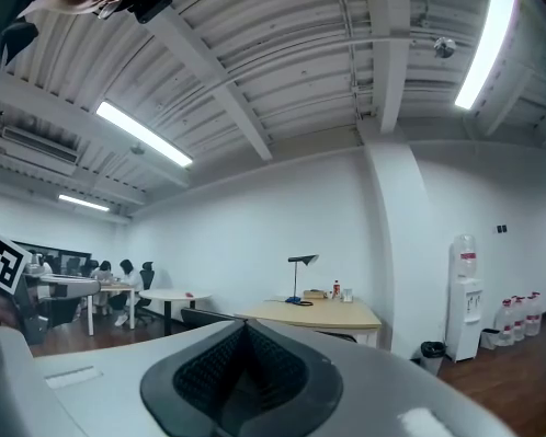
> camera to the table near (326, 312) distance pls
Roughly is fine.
117 centimeters
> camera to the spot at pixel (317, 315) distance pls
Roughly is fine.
108 centimeters
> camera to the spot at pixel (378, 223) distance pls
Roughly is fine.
188 centimeters
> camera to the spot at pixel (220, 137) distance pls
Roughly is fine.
237 centimeters
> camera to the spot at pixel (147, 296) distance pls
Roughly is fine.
145 centimeters
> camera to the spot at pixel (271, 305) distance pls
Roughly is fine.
147 centimeters
